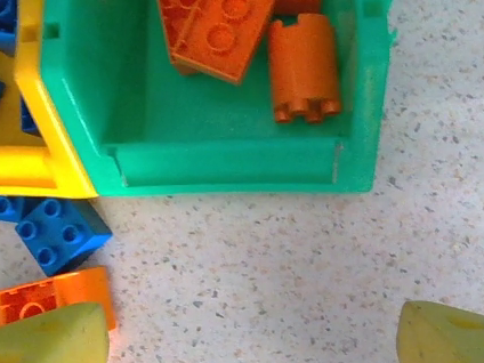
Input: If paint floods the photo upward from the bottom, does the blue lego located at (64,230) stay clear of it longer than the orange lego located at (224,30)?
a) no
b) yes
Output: a
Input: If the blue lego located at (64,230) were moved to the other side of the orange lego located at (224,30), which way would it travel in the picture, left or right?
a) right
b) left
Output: a
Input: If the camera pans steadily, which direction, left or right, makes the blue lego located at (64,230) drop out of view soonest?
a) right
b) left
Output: a
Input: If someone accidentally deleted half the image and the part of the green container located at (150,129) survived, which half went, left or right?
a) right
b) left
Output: a
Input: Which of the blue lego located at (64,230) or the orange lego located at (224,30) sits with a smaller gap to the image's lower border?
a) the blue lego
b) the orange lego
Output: a
